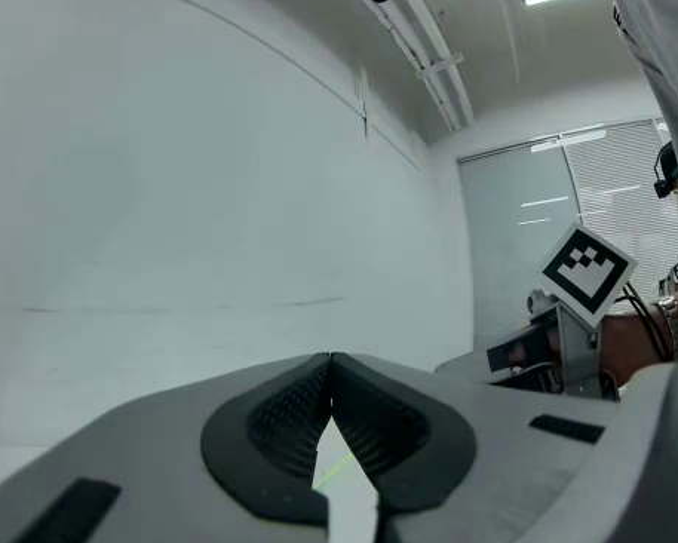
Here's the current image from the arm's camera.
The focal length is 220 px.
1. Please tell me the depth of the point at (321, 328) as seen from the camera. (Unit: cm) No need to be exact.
approx. 84 cm
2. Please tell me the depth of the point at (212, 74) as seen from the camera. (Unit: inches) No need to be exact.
approx. 18 in
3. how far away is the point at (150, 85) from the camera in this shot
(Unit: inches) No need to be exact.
approx. 14 in
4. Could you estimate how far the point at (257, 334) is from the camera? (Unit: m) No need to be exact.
approx. 0.64 m
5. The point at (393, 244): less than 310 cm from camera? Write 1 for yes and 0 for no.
1
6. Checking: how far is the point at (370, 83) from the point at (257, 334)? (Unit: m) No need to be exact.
approx. 1.58 m
